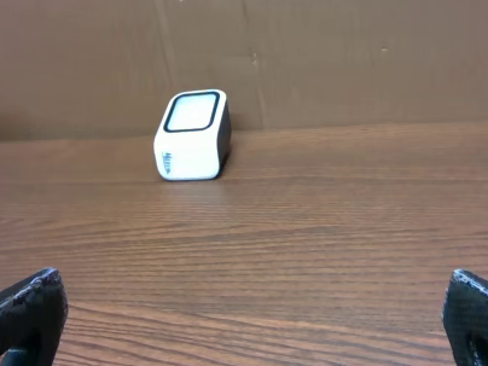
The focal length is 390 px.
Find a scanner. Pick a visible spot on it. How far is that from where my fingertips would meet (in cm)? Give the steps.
Where the fingertips would meet: pixel (251, 291), depth ≈ 9.5 cm
Scanner: pixel (192, 135), depth ≈ 52.3 cm
Forward = object depth - fingertip depth = 52.3 - 9.5 = 42.8 cm
Right of the fingertips ≈ -8.0 cm
Down from the fingertips ≈ -5.0 cm
Straight-line distance = √(forward² + right² + down²) = √(42.8² + (-8.0)² + (-5.0)²) = 43.8 cm
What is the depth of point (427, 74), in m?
0.569
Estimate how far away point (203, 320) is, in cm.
32.1
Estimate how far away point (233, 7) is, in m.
0.596
